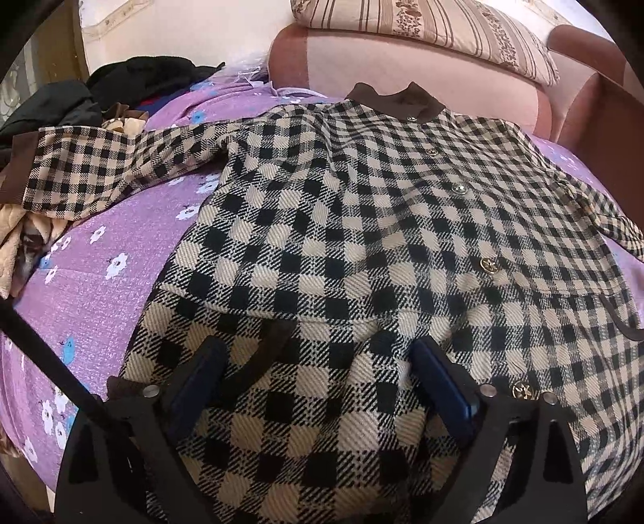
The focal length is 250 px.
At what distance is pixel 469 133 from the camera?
0.308 m

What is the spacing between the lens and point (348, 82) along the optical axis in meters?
0.448

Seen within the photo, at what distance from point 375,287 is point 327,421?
0.076 metres

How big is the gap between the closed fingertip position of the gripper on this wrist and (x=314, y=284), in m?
0.030

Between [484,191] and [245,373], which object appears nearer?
[245,373]

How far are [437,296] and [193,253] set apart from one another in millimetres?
145

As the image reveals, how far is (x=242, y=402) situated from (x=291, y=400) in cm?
2.4

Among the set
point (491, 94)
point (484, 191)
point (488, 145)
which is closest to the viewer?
point (484, 191)

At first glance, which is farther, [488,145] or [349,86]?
[349,86]

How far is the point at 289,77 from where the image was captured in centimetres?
45.8

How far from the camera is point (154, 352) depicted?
0.102 m

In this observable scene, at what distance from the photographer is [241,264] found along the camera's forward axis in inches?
5.65

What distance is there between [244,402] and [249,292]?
61 mm

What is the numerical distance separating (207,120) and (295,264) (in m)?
0.385

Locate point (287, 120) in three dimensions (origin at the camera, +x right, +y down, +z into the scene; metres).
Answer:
(-0.035, -0.159, 0.229)

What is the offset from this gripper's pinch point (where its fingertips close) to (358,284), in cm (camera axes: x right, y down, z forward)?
(2.2, -2.6, 1.3)

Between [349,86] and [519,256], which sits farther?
[349,86]

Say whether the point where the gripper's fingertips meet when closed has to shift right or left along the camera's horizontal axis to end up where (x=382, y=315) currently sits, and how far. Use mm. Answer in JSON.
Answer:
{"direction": "right", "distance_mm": 32}

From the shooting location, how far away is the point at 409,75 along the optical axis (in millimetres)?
416

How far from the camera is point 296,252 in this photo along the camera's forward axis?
6.16 inches

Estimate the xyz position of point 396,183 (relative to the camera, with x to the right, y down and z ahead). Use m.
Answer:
(0.071, -0.081, 0.217)

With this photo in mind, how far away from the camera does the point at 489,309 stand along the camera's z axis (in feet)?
0.396

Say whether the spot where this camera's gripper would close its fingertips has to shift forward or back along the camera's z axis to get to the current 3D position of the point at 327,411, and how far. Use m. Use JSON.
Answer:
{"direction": "back", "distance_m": 0.032}

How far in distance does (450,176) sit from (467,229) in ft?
0.270

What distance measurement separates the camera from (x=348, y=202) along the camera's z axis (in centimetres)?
19.5

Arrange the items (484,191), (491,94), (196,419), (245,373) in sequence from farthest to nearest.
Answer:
(491,94), (484,191), (245,373), (196,419)

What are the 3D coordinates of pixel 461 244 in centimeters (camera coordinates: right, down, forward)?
(9.9, -1.8, 15.5)
